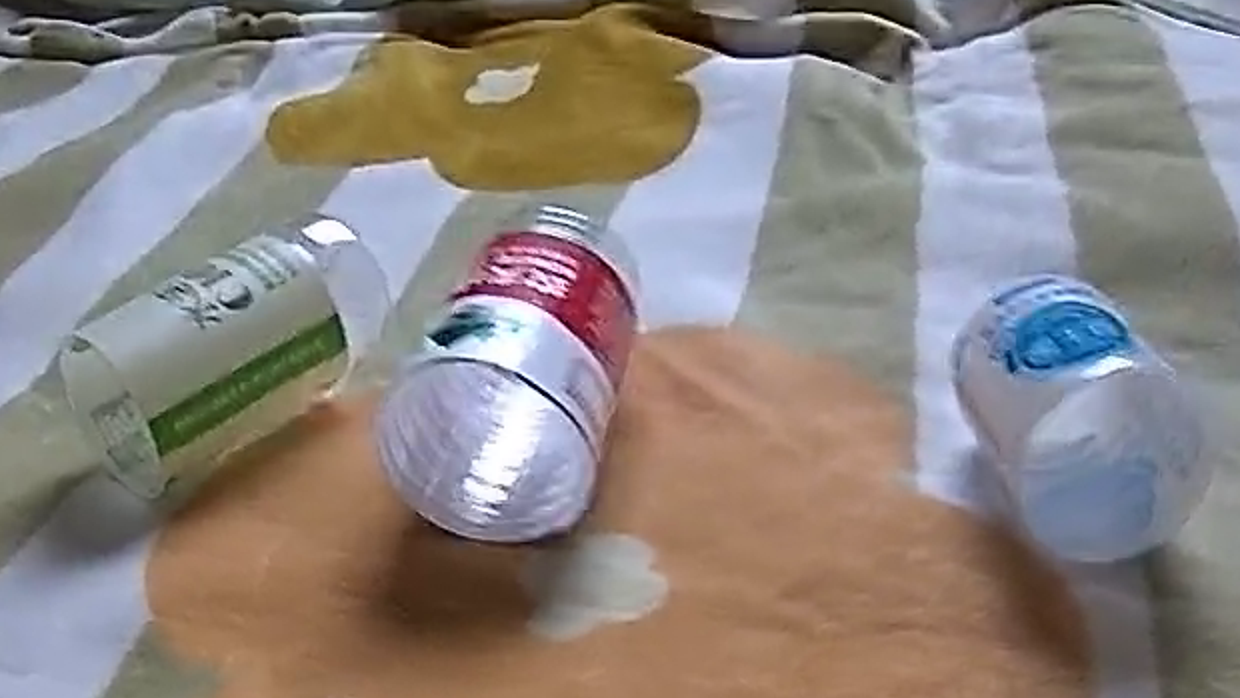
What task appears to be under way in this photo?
Handling or collecting clear plastic containers

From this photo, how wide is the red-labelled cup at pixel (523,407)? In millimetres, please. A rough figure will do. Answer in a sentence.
A gripper closing on the red-labelled cup at pixel (523,407) needs an opening of about 63 mm.

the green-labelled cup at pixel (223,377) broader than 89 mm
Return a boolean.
False

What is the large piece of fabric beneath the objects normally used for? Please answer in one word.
Covering

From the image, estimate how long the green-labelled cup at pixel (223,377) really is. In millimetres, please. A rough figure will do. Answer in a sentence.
Based on the photo, the length of the green-labelled cup at pixel (223,377) is estimated at 119 mm.

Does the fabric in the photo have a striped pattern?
Yes, it has stripes.

